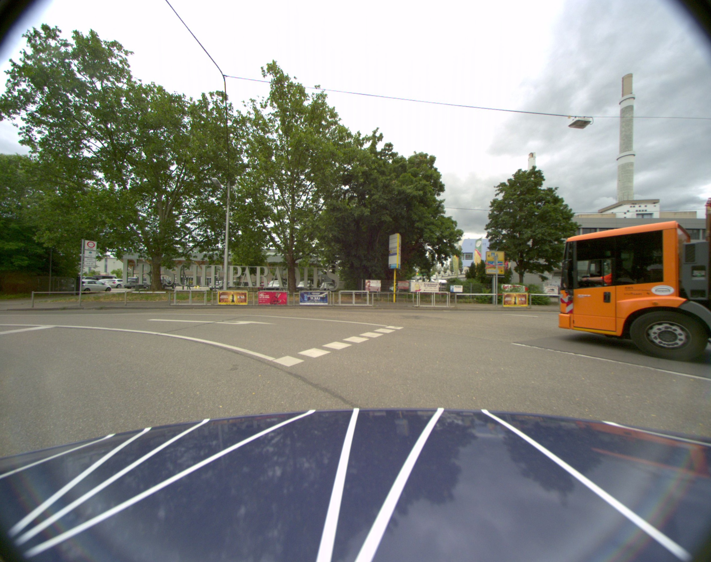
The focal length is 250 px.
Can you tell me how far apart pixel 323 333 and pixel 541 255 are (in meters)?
21.7

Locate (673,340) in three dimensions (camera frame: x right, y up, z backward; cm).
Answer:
(631, -113, -498)

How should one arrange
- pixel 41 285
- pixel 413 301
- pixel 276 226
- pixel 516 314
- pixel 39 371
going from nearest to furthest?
pixel 39 371
pixel 516 314
pixel 276 226
pixel 413 301
pixel 41 285

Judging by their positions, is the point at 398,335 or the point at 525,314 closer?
the point at 398,335

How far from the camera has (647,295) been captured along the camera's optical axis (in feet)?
17.6

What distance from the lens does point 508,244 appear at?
67.1ft

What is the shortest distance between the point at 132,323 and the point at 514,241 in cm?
2495

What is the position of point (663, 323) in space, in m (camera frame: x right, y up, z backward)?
(6.72, -0.86, -5.47)

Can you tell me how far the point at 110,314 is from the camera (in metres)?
12.8

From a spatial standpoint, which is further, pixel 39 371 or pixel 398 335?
pixel 398 335

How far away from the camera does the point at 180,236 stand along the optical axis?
20379 mm

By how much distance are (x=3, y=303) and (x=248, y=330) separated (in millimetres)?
26999

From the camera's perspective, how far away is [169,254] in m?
24.8

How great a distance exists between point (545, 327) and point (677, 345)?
4.44m

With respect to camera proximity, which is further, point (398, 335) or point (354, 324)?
point (354, 324)

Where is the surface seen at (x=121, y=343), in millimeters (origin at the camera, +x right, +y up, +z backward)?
(-5996, -1529, -6366)

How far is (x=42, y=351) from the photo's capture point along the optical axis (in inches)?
220

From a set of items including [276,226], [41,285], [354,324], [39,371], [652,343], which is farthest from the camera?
[41,285]

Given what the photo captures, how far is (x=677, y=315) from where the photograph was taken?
494cm

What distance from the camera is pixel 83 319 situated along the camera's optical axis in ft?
34.9

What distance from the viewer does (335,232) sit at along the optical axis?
55.8ft

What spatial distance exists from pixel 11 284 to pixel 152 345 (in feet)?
105

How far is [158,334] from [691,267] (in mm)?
12972
